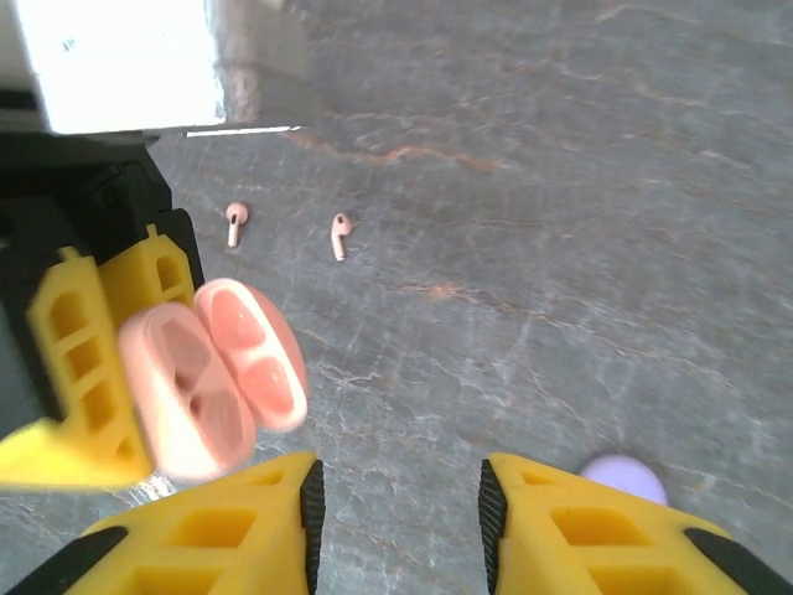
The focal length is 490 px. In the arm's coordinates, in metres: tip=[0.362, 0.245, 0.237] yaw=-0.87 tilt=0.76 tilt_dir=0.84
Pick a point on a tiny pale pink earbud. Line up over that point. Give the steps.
Tiny pale pink earbud: pixel (238, 211)
Going straight down, the gripper lands at: (448, 451)
Gap right in the picture ~ -0.148 m
Gap up in the picture ~ 0.169 m
Picture right, in the arm's axes = (cos(yaw), sin(yaw)) = (cos(-0.87), sin(-0.87)) = (0.645, -0.764)
Picture up, in the arm's axes = (-sin(yaw), cos(yaw)) = (0.764, 0.645)
Move = gap right * picture right + gap up * picture up = -0.148 * (0.645, -0.764) + 0.169 * (0.764, 0.645) = (0.034, 0.222) m
Target = tip + move = (0.362, 0.245) + (0.034, 0.222) = (0.396, 0.467) m
Length of the move = sqrt(0.034**2 + 0.222**2) = 0.225 m
Lined up to begin with (within 0.02 m)? 0.225 >= 0.02, so no
